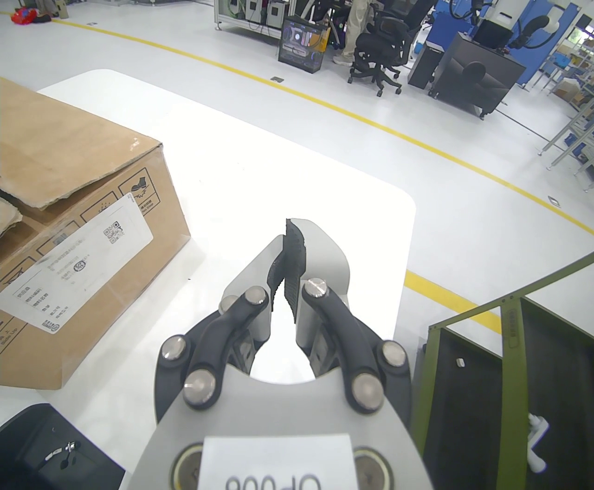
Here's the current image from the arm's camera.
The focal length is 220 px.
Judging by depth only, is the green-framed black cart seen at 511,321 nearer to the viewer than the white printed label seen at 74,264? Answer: no
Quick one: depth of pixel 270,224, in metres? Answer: I'd estimate 0.393 m.
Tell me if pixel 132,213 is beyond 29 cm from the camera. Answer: no
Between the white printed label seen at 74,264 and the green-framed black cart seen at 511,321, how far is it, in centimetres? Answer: I'd say 88.9 cm.
